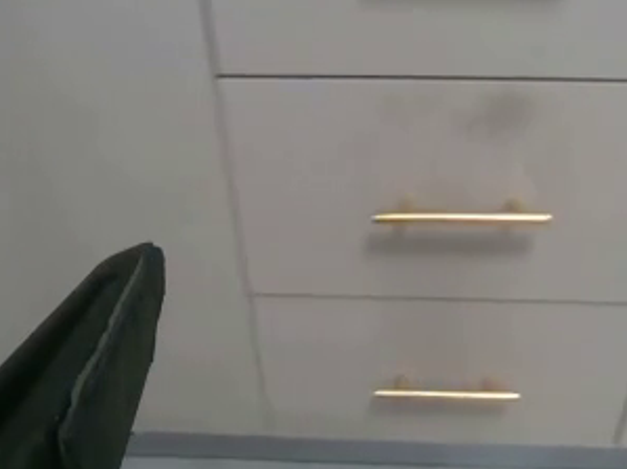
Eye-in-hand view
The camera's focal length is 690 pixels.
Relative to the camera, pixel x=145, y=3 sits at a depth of 55 cm.
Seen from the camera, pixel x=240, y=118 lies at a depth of 60 cm.
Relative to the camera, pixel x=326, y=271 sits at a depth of 69 cm.
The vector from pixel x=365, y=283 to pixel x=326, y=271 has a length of 4 cm.
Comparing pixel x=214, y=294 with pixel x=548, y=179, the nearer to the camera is pixel x=548, y=179.
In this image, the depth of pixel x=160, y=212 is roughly 66 cm.
